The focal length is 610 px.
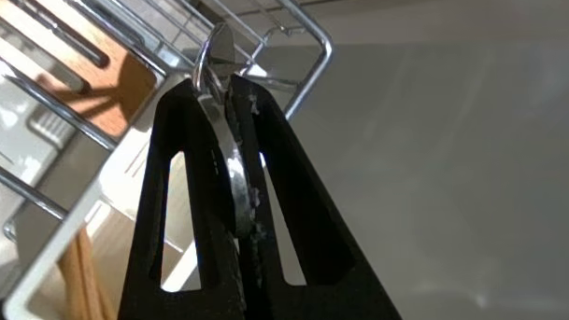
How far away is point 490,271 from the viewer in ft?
0.878

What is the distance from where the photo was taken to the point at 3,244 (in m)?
0.881

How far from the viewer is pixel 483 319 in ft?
0.842

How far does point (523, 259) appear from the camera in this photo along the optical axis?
26.2 cm

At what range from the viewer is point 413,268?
29.7 cm
